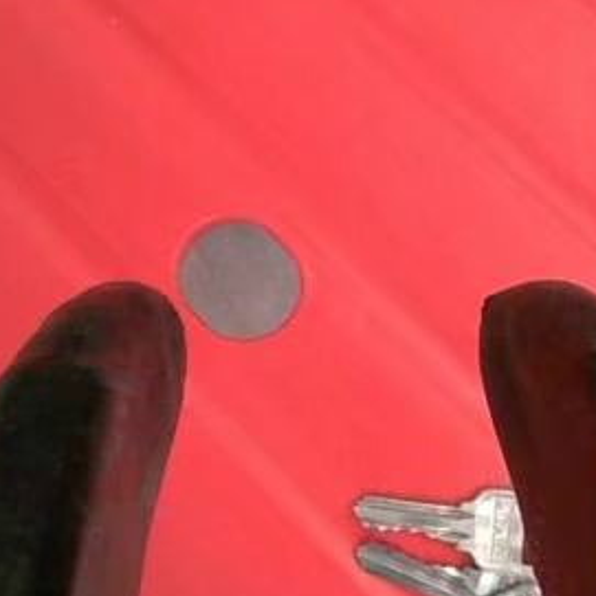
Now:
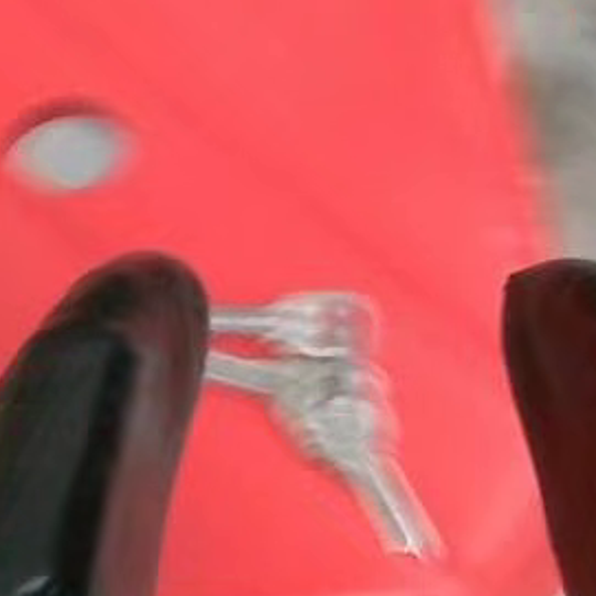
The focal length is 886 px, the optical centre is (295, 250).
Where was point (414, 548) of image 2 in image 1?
out of view
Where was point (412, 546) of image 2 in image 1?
out of view
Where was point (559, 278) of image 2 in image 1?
on the gripper
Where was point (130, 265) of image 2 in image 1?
on the gripper
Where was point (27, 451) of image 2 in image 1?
on the gripper
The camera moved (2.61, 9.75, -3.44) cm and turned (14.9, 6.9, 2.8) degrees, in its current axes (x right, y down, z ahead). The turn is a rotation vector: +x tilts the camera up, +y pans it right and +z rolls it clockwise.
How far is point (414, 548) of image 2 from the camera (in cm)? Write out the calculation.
In image 1: out of view, so can't triangulate
Estimated depth ≈ 19.8 cm
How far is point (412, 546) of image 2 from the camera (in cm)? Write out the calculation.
In image 1: out of view, so can't triangulate
Estimated depth ≈ 19.9 cm
